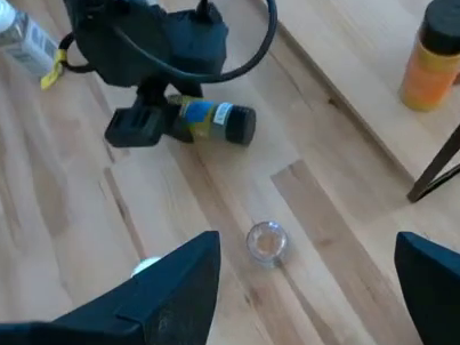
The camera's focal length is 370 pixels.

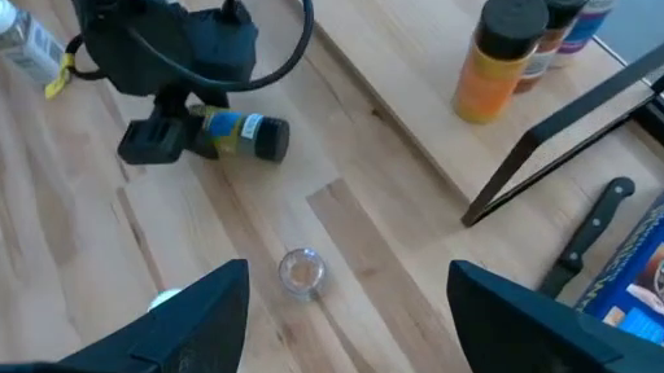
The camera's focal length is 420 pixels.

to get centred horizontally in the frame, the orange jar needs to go left.
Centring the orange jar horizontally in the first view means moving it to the left.
